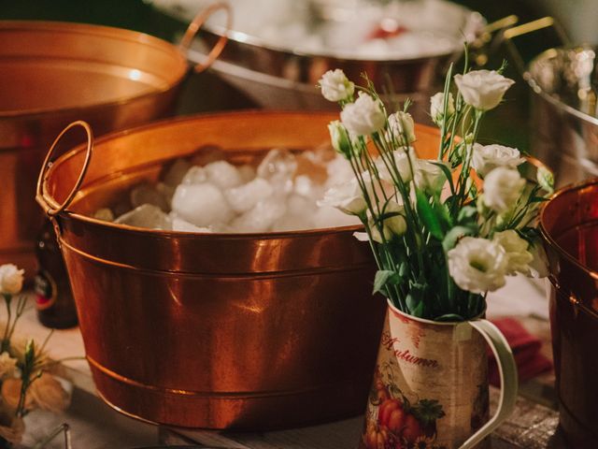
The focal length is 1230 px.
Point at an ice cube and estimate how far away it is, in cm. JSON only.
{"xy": [201, 204], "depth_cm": 145.6}
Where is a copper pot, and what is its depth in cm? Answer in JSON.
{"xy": [215, 289], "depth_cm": 124.5}
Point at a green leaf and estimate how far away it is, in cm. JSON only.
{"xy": [428, 215], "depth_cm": 110.2}
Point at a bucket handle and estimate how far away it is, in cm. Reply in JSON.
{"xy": [47, 164], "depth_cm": 132.9}
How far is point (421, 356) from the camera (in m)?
1.14
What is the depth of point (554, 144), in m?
1.57
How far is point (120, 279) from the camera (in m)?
1.27
